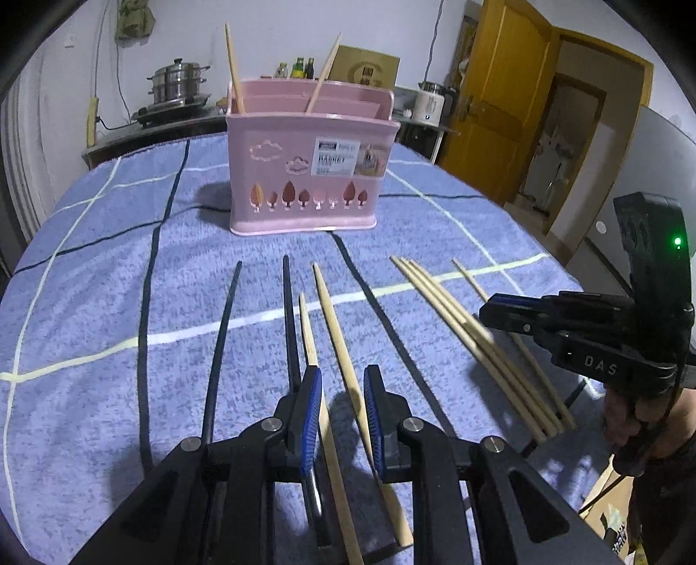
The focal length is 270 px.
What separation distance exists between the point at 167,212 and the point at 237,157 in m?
0.12

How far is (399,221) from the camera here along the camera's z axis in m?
0.28

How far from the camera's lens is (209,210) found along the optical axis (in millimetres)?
239

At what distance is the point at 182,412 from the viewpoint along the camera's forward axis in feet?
0.38

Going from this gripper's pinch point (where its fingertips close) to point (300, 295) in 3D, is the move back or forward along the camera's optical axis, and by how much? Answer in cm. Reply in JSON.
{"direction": "forward", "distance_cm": 5.5}

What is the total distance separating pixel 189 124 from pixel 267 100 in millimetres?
954

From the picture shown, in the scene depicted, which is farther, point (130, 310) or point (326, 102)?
point (326, 102)

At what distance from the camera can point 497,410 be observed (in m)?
0.15

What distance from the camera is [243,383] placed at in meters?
0.14

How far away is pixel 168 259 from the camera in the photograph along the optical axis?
0.600 ft

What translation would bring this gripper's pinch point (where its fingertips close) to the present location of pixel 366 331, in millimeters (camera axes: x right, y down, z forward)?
(15, -17, 43)

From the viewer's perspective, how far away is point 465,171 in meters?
1.43

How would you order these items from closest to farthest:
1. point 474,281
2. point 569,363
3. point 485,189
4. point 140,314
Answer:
1. point 569,363
2. point 140,314
3. point 474,281
4. point 485,189

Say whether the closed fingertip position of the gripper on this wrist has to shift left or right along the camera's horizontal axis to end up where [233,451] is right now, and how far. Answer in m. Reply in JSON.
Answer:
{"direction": "left", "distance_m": 0.032}

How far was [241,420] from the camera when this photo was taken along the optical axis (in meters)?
0.12

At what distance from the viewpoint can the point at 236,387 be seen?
0.13 m

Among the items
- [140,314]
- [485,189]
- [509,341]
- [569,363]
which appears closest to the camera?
[569,363]

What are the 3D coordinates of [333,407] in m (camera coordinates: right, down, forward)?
(-0.006, 0.055, 0.136)

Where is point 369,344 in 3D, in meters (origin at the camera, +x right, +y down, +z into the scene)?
(0.015, 0.025, 0.168)

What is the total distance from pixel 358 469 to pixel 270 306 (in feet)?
0.38

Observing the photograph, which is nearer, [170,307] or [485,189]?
[170,307]

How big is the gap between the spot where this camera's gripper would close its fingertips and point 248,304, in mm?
85

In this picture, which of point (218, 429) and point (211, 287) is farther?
point (211, 287)

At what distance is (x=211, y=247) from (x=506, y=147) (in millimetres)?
1993

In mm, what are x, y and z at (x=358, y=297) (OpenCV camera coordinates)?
(10, -4, 193)

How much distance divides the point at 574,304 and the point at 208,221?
12.57 inches

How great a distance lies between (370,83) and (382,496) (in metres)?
1.31
